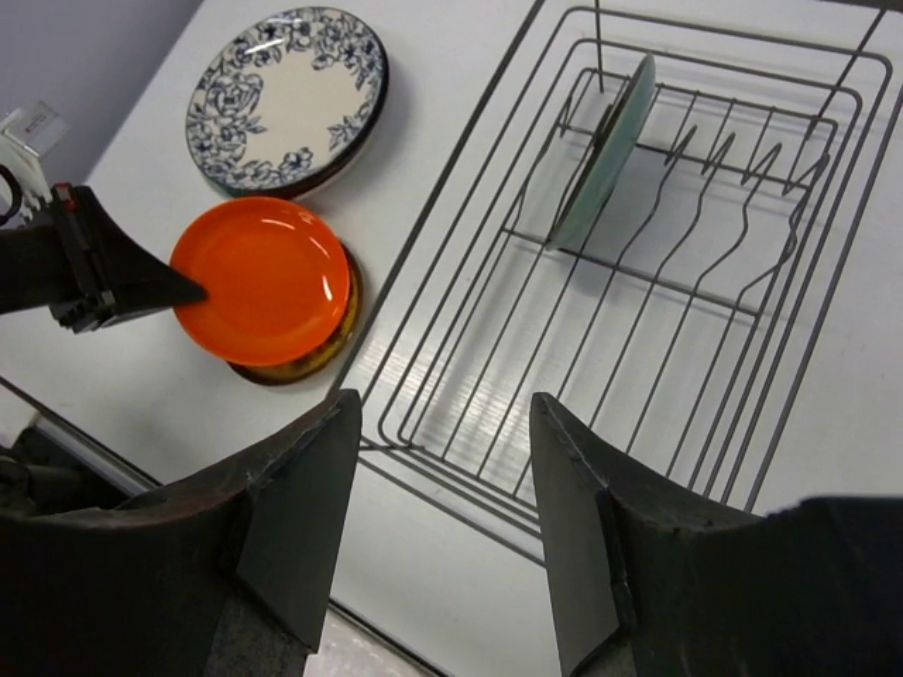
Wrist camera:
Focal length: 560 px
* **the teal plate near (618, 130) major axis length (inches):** 5.2
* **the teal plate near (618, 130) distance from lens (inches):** 13.6
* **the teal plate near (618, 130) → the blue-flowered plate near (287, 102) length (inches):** 14.2
